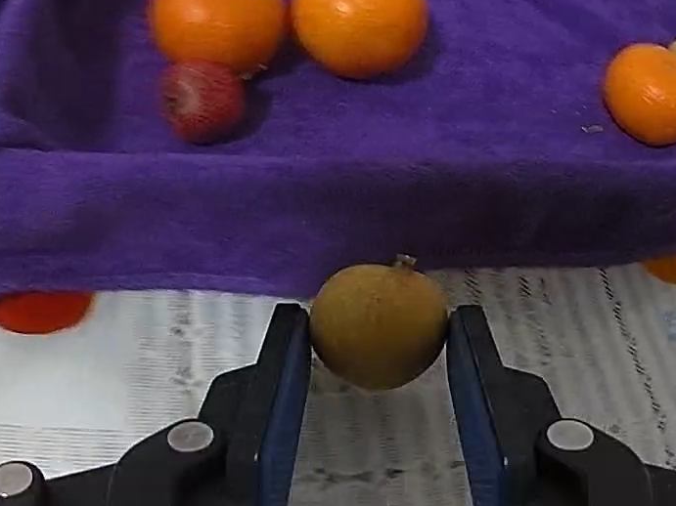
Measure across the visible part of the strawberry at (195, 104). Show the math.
Real size ~ 2.3 cm
Opposite edges: (163, 104), (246, 104)
Size in the image = 246 - 163 = 83 px
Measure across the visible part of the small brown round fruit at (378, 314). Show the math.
Real size ~ 2.5 cm
Opposite edges: (370, 264), (391, 389)
Size in the image = sqrt((391 - 370)**2 + (389 - 264)**2) = 127 px
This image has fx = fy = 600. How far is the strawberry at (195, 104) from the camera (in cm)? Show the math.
Distance = focal length * real size / size in the image = 600 * 2.3 / 83 = 16.6 cm
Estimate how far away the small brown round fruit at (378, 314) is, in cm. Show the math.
Distance = focal length * real size / size in the image = 600 * 2.5 / 127 = 11.8 cm
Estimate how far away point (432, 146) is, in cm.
18.7
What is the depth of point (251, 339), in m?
0.138
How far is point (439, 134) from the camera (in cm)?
19.1
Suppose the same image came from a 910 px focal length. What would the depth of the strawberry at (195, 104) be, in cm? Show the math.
Distance = focal length * real size / size in the image = 910 * 2.3 / 83 = 25.2 cm
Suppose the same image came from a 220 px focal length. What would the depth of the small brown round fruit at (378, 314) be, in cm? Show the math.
Distance = focal length * real size / size in the image = 220 * 2.5 / 127 = 4.3 cm
